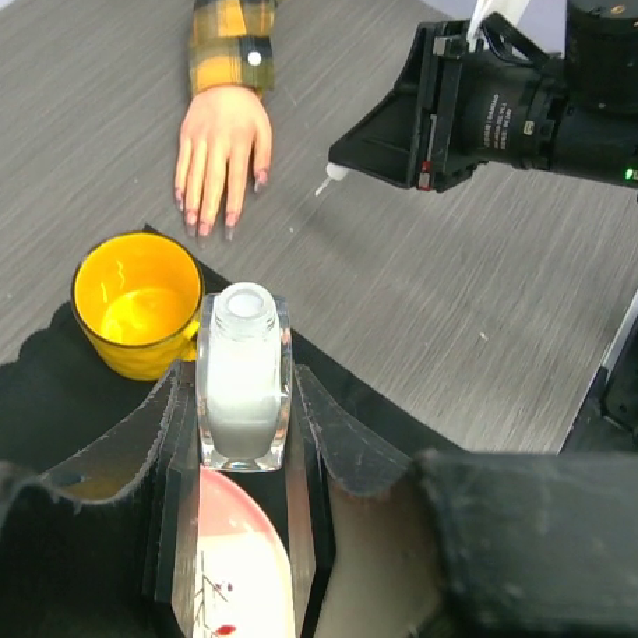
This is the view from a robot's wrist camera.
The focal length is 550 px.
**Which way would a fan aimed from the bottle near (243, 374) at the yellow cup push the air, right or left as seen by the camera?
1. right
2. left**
2

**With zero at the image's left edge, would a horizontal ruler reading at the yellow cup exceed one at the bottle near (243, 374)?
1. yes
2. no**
2

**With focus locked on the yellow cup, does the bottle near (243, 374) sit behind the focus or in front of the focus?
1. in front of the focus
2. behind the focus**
1

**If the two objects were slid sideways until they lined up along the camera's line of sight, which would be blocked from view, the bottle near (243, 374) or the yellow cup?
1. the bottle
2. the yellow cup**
2

